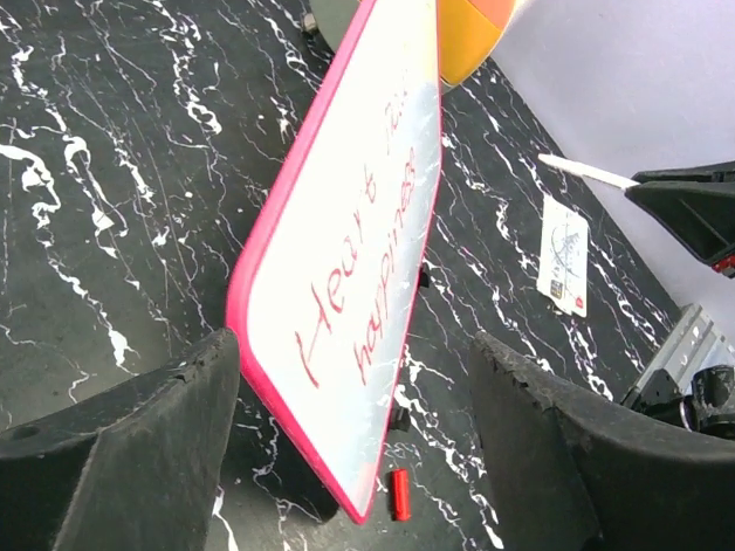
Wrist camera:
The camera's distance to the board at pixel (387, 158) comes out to 336mm.
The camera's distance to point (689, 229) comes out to 384mm.
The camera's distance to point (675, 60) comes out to 692mm.
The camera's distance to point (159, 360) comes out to 390mm.
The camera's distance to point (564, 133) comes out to 826mm.
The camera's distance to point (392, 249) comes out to 385mm.
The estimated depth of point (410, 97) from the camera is 387mm.
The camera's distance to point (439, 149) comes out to 586mm.
